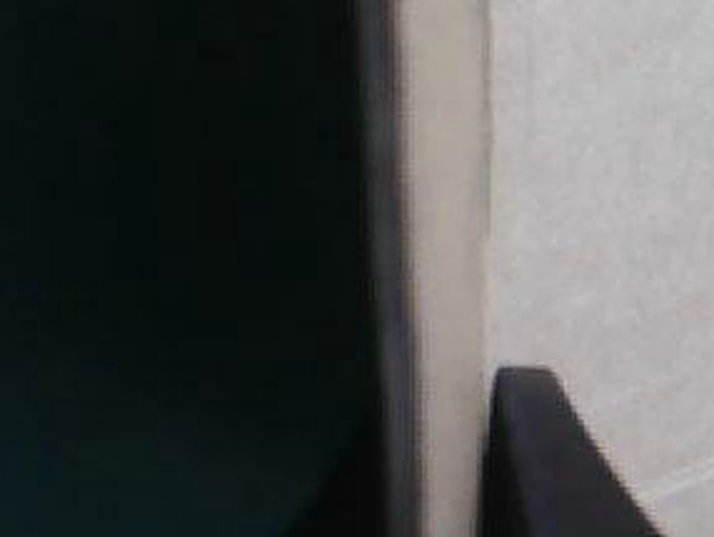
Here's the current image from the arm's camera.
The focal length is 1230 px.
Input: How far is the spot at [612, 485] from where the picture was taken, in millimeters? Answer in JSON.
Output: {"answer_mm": 94}
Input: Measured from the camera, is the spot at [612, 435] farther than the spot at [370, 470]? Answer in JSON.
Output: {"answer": true}
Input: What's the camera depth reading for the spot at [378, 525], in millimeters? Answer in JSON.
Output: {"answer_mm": 90}
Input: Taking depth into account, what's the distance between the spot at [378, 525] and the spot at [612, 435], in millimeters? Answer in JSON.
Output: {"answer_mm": 122}
